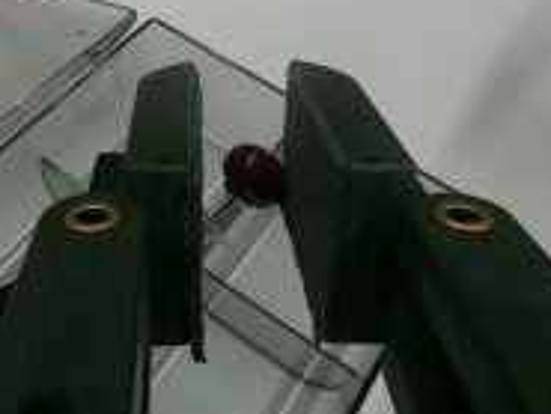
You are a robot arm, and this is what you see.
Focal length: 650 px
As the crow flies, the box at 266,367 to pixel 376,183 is 14.2 cm.
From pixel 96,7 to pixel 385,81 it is 13.3 cm.
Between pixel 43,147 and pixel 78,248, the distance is 15.1 cm.
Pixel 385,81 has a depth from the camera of 29.5 cm.
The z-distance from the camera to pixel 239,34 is 29.5 cm.
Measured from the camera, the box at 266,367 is 21.3 cm away.
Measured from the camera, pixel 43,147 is 20.8 cm away.
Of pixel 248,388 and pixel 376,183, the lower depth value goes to pixel 376,183.
